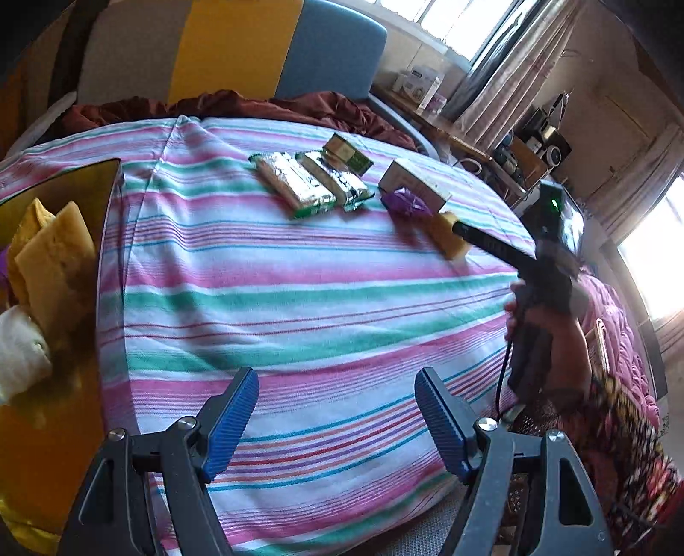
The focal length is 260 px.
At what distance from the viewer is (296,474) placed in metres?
0.132

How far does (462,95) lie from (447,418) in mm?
1907

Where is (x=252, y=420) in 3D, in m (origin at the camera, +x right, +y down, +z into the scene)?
(-0.051, 0.074, 0.141)

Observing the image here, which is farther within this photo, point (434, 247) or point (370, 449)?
point (434, 247)

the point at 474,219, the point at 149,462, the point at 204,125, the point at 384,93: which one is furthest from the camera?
the point at 384,93

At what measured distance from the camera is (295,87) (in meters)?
0.703

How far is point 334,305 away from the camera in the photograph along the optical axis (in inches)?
8.33

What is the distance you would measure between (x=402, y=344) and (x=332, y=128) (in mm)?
467

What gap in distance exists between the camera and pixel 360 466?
147mm

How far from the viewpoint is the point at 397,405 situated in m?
0.182

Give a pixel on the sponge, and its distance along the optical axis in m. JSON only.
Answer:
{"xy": [444, 233], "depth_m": 0.328}

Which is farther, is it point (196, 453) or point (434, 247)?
point (434, 247)

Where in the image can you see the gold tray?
[86,183]

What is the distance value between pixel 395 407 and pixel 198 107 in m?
0.515

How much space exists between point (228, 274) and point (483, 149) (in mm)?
1872

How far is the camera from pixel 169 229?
0.603ft

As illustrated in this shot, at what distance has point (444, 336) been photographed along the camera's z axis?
0.244 m

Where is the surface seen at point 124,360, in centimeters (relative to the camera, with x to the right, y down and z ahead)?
(-13.6, 4.0, 12.4)

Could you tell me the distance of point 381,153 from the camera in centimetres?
45.6
